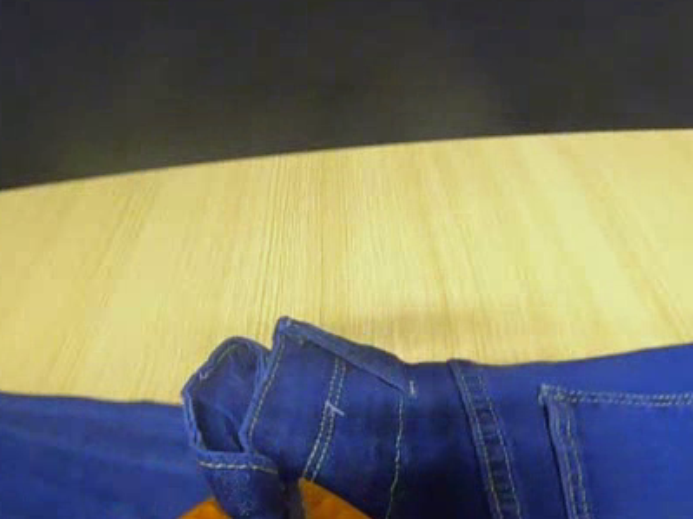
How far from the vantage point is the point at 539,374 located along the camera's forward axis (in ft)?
0.767

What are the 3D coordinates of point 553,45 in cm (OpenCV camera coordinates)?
(18.2, -20.0, 41.6)

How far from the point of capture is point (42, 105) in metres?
0.447

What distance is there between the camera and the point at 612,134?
0.440 metres

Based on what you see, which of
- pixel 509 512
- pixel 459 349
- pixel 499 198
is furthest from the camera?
pixel 499 198

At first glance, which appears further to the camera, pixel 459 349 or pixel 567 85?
pixel 567 85

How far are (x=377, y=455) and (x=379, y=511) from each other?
0.025 meters

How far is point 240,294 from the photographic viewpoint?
339 millimetres

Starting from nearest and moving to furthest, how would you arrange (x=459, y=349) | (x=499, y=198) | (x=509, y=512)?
1. (x=509, y=512)
2. (x=459, y=349)
3. (x=499, y=198)

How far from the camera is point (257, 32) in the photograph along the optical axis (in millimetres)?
404

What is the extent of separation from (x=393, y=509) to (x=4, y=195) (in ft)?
1.680

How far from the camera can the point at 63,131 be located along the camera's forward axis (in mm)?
474

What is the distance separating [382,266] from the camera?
344 mm

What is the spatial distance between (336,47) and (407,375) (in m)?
0.315

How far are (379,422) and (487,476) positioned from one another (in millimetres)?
49

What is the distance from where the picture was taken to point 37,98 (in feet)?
1.443

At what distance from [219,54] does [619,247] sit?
0.345 meters

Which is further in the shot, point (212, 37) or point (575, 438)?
point (212, 37)

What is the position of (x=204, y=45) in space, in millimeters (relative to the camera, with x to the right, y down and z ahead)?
(-111, -199, 412)

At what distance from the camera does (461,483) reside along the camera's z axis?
0.620 feet

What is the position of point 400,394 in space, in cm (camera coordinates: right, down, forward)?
(2.3, 6.3, 22.2)

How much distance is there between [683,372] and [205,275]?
0.291 m
